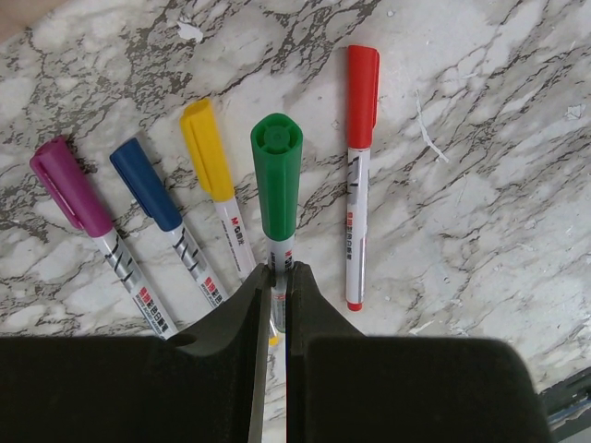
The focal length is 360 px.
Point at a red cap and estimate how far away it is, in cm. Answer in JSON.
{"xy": [362, 57], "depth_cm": 14.0}
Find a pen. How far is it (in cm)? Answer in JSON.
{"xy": [54, 165], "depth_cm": 13.6}
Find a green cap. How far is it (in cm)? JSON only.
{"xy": [275, 137], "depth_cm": 8.5}
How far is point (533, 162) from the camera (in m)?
0.20
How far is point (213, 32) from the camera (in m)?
0.13
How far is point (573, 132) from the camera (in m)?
0.19
